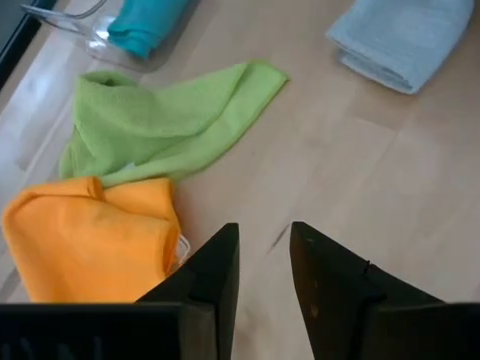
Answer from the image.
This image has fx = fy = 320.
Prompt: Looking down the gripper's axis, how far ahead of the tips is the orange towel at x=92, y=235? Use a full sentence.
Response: Projected onto the approach axis, the distance from the fingertips to the orange towel at x=92, y=235 comes to 0.16 meters.

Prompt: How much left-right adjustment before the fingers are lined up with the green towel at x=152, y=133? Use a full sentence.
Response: Seen from the wrist camera, the green towel at x=152, y=133 is offset from the fingertips by 0.09 meters to the left.

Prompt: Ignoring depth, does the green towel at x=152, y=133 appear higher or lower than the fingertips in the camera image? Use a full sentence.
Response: The green towel at x=152, y=133 is higher in the camera image.

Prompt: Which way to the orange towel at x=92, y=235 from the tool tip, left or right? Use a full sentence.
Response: The side of the gripper that the orange towel at x=92, y=235 is on is the left.

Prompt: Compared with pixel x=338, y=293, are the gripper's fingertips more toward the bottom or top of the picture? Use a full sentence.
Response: The gripper's fingertips are closer to the top edge than pixel x=338, y=293.

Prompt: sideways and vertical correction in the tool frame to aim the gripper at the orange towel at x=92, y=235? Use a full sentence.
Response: Move the gripper 0.13 meters to the left and 0.09 meters down.

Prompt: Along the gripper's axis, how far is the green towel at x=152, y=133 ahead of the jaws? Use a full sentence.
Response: Moving straight along its axis, the tool tip reaches the level of the green towel at x=152, y=133 after 0.22 meters.

